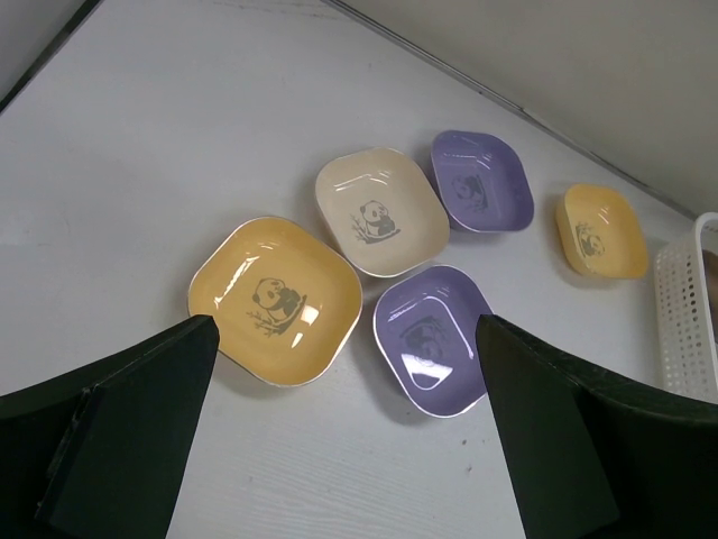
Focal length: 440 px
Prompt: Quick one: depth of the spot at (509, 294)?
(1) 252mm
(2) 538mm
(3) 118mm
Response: 2

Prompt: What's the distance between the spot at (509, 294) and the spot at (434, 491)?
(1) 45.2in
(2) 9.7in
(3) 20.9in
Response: 2

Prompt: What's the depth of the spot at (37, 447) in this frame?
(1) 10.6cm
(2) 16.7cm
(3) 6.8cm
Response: 3

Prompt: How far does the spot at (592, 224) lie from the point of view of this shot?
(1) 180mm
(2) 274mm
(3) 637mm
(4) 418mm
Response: 3

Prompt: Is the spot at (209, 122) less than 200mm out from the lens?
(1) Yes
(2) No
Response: 2

